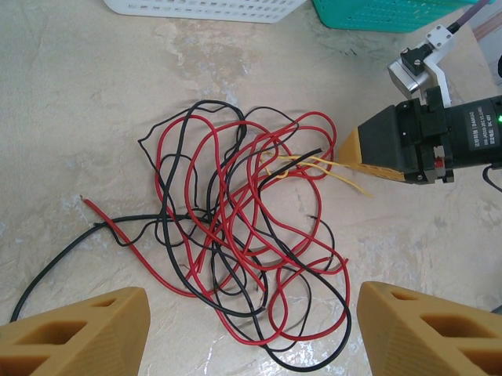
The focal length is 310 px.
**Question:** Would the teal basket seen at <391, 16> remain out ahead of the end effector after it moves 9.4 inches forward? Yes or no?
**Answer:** Yes.

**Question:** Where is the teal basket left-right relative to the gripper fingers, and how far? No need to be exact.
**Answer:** Right by 7 inches.

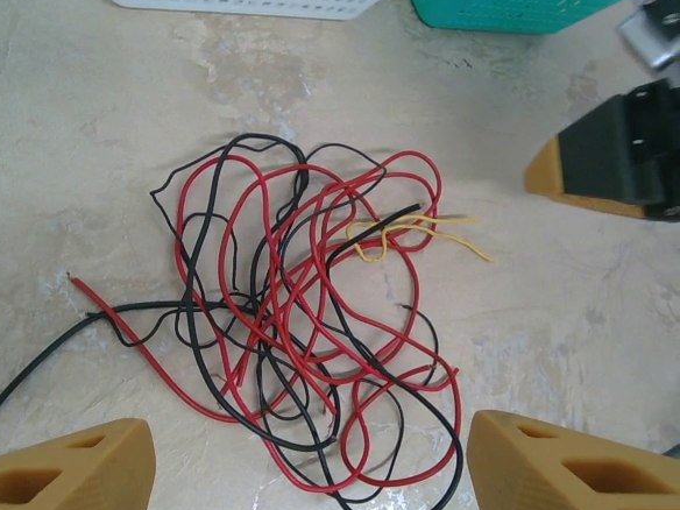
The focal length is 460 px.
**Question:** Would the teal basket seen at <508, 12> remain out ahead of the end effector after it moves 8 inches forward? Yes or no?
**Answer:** Yes.

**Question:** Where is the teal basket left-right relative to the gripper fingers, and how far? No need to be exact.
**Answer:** Right by 7 inches.

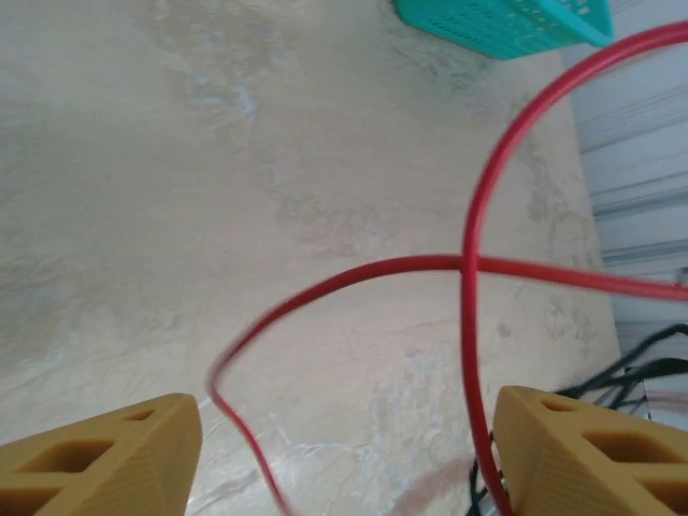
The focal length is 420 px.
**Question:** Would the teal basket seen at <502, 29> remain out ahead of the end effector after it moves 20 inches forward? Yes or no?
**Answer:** No.

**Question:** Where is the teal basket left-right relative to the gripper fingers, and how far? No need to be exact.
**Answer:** Right by 6 inches.

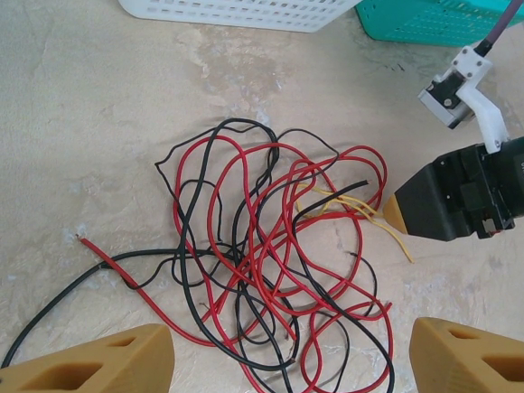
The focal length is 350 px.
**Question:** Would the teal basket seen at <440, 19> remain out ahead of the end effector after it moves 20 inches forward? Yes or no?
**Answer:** No.

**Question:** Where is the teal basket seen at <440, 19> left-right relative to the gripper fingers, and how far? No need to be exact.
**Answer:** Right by 7 inches.

